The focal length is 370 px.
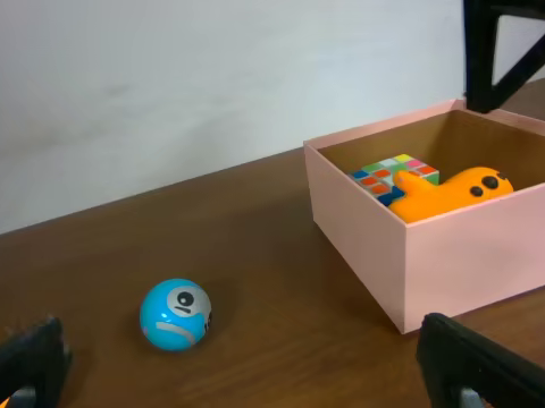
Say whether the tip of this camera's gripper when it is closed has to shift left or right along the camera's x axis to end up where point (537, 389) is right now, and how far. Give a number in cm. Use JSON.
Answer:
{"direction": "right", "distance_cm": 5.0}

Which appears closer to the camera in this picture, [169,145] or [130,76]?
[130,76]

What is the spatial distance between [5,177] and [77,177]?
0.339ft

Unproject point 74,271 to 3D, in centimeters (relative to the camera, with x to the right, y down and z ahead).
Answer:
(-24.6, 8.4, 43.8)

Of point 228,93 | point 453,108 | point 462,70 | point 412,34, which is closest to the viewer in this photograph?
point 453,108

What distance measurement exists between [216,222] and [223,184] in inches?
4.32

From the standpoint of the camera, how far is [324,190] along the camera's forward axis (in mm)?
374

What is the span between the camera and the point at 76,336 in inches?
13.47

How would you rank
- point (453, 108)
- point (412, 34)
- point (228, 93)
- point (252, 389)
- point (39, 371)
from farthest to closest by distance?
point (412, 34), point (228, 93), point (453, 108), point (252, 389), point (39, 371)

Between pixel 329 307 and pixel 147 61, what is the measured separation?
422mm

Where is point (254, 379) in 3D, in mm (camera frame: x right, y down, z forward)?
(-14, 132, 277)

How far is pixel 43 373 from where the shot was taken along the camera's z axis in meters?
0.080

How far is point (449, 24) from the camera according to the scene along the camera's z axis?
631 mm

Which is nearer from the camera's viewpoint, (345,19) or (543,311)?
(543,311)

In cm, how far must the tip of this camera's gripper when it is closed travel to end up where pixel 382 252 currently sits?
20.5

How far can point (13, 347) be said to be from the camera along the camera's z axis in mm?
71

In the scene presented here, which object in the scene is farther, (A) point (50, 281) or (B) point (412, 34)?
(B) point (412, 34)

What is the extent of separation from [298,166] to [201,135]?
0.162 meters

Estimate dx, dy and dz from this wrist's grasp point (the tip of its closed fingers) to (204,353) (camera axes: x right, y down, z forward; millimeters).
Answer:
(-49, 91, 209)

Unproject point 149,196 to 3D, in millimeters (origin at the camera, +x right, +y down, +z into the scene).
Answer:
(-200, -12, 584)

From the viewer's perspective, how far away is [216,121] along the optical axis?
58.7cm

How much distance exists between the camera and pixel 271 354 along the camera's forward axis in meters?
0.294

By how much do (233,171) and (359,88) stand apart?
0.256 meters

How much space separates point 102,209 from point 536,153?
0.562 m

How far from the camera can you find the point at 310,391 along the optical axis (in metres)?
0.262

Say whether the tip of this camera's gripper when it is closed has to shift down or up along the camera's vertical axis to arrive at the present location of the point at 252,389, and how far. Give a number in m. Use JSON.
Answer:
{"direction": "down", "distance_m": 0.103}

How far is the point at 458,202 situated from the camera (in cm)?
30.4
